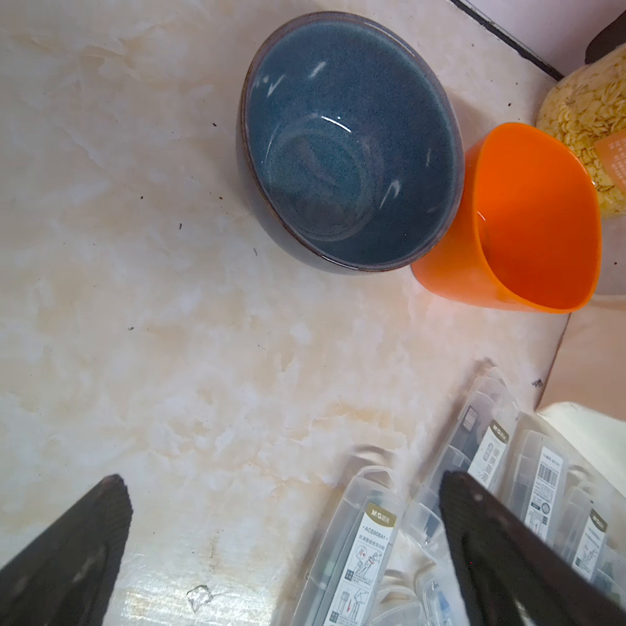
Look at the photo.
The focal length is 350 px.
Please say if the blue-grey ceramic bowl at (351, 159) is on the left or right of the tool. Right.
Moving forward 30 cm along where it's aimed, does the hand stay short of the blue-grey ceramic bowl at (351, 159)? Write 1 for yes and 0 for no. 0
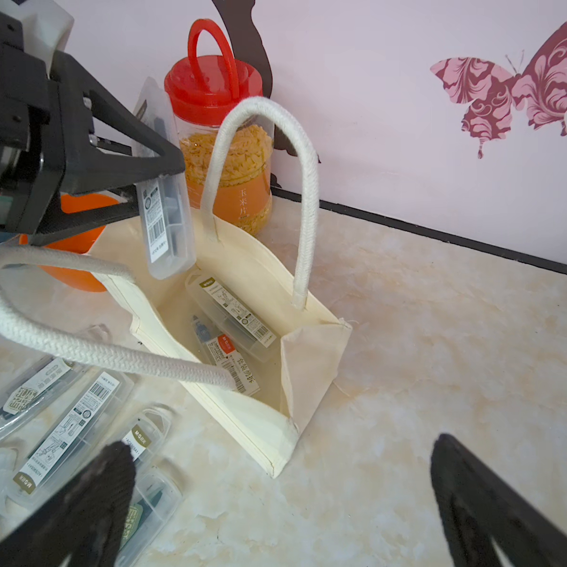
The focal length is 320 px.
Please say if the red-lidded jar at (209, 82) is on the left or right of the tool. Left.
Moving forward 60 cm along where it's aimed, does the hand stay short of the red-lidded jar at (209, 82)? Write 1 for yes and 0 for no. 0
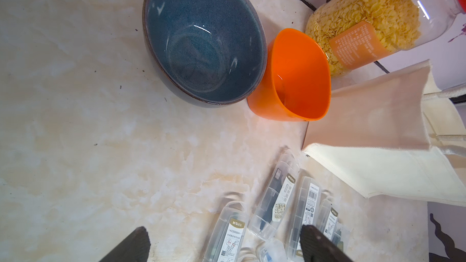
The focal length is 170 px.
Please say if the blue-grey ceramic bowl at (204, 36) is on the left or right of the tool. Left.
Moving forward 10 cm along where it's aimed, does the hand stay short of the blue-grey ceramic bowl at (204, 36)? Write 1 for yes and 0 for no. 1
